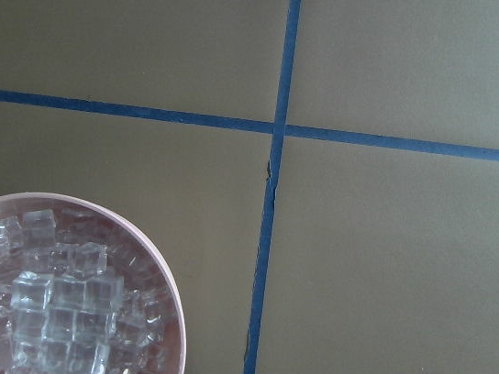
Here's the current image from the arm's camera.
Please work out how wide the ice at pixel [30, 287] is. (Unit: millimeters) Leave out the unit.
29

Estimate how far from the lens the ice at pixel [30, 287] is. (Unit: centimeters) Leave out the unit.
31.6

